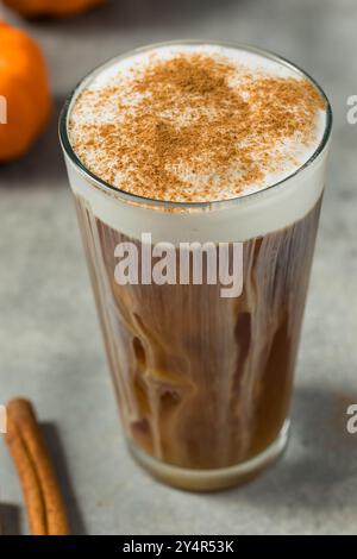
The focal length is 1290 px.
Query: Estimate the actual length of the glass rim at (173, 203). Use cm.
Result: 8.6 centimetres.
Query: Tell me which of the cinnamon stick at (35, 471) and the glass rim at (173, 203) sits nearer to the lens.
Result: It's the glass rim.
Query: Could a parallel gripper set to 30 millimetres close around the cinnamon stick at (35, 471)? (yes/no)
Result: Yes.
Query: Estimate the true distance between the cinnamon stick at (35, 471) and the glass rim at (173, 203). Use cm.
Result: Best guess: 15.9 centimetres.
